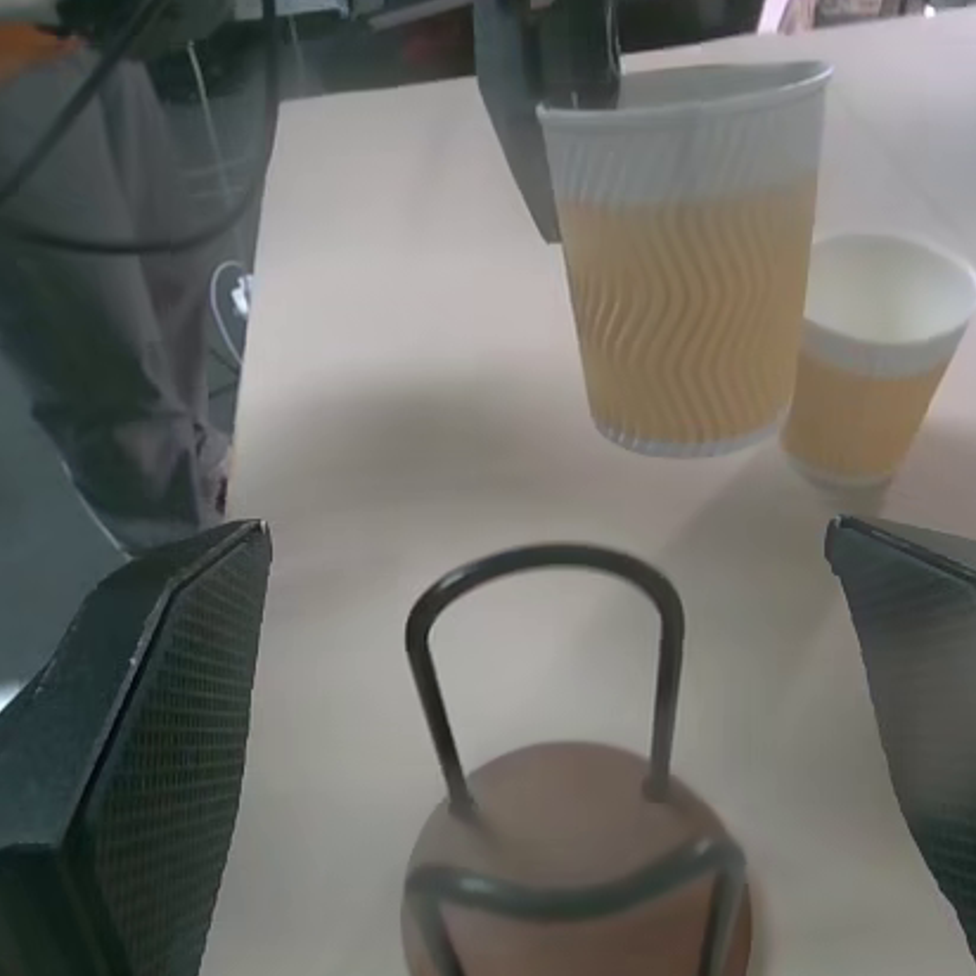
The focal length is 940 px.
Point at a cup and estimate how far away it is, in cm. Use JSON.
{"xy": [688, 183], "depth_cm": 20.8}
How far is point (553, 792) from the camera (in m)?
0.30
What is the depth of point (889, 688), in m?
0.09
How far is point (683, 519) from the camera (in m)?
0.38
